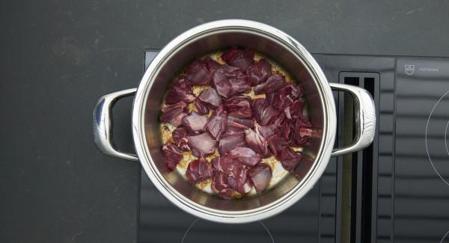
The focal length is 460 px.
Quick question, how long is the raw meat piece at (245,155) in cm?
4.9 centimeters
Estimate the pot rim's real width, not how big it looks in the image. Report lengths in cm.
25.6 centimeters
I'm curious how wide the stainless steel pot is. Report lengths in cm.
36.1 centimeters
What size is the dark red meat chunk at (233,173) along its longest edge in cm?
6.7 centimeters
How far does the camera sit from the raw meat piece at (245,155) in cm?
64.8 centimeters
